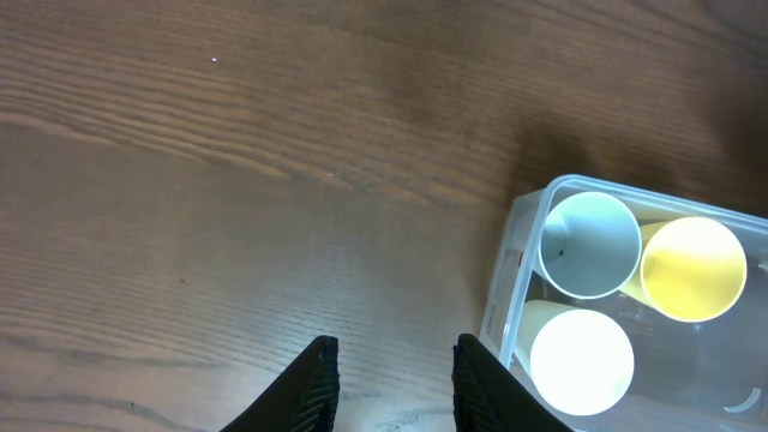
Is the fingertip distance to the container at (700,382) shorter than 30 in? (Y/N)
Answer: Y
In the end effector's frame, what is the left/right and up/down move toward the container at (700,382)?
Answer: 12.1 in right and 9.5 in down
